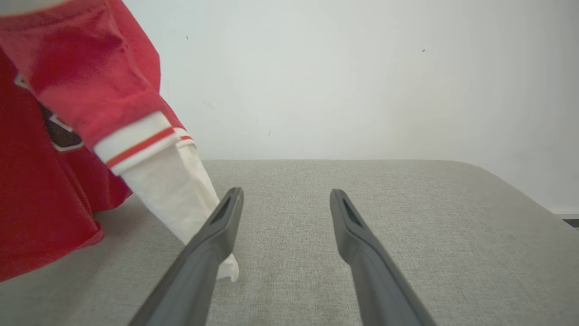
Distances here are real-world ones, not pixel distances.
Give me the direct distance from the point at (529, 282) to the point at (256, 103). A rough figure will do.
57 cm

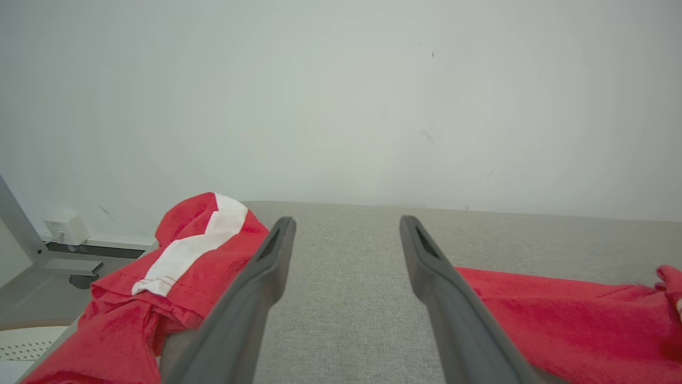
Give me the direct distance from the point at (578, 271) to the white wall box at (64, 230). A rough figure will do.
121 cm

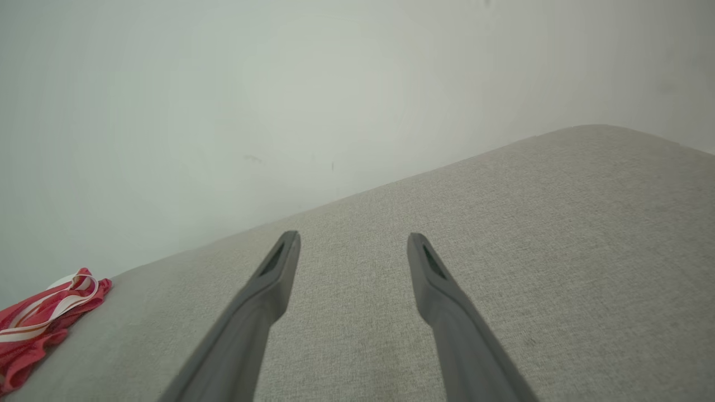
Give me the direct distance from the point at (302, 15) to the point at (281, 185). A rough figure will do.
35 cm

